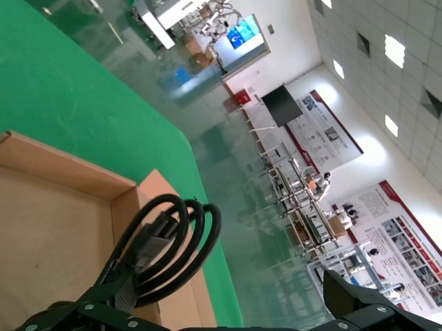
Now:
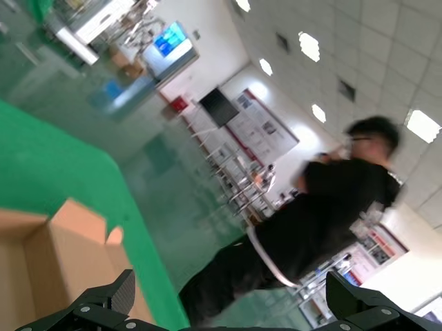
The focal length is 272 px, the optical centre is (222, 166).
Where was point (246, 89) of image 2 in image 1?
[314, 90]
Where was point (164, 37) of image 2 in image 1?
[238, 29]
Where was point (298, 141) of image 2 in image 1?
[361, 153]
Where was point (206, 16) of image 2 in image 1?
[284, 11]
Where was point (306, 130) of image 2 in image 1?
[373, 142]
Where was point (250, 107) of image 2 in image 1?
[315, 110]
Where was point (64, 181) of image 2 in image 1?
[145, 152]
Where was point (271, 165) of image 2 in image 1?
[327, 173]
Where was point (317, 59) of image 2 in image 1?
[401, 66]
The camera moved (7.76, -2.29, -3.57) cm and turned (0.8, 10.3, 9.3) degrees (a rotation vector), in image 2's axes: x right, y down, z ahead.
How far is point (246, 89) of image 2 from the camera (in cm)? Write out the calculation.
Match in image 1: (314, 90)
Lens distortion: small
Without the rotation = (314, 90) rotated by (-0.8, -10.3, -9.3) degrees = (250, 88)
Shift in x = 250 - 246 = 4 px, too small to triangulate
Depth by eye ≈ 670.4 cm
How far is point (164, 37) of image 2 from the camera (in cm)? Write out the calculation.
Match in image 1: (238, 29)
Lens distortion: small
Without the rotation = (238, 29) rotated by (-0.8, -10.3, -9.3) degrees = (167, 35)
Shift in x = 167 - 164 = 3 px, too small to triangulate
Depth by eye ≈ 557.8 cm
